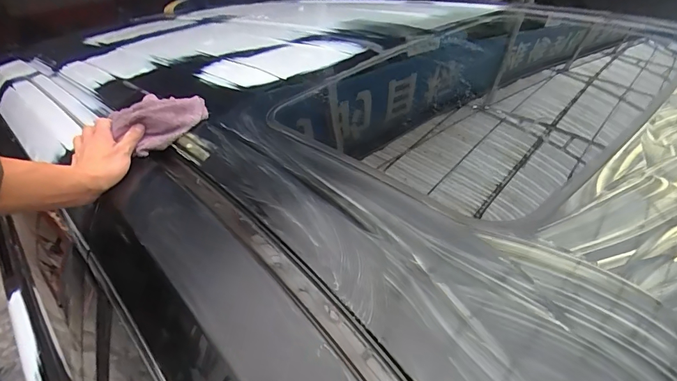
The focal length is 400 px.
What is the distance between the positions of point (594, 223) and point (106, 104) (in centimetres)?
89.4

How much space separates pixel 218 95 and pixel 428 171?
73.7cm

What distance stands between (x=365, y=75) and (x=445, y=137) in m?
0.524

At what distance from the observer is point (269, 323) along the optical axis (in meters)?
0.360

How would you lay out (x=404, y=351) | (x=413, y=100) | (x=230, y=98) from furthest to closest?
(x=413, y=100), (x=230, y=98), (x=404, y=351)

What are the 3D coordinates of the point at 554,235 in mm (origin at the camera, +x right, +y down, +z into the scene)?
(225, 47, 417)

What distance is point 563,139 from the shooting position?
1444 mm

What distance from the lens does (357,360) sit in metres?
0.349

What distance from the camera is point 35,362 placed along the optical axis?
1005 millimetres

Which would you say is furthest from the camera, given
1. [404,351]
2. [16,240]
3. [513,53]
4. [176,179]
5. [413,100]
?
[513,53]

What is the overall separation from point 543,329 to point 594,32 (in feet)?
7.714

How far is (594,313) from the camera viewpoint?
0.357m

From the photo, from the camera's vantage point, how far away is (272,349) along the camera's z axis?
345 mm

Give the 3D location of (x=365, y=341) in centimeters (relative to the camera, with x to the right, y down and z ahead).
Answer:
(2.4, 13.3, 35.3)

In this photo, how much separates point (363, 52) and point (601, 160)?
561 mm

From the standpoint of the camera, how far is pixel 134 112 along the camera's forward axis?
0.596 m

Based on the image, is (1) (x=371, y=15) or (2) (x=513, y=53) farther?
(2) (x=513, y=53)

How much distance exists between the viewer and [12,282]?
123.7 centimetres

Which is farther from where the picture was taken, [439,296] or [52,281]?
[52,281]

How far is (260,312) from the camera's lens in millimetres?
368

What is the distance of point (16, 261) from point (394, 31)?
1346mm

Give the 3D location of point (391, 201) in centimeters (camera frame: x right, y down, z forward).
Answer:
(6.3, 1.3, 47.3)

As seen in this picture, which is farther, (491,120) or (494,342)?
(491,120)
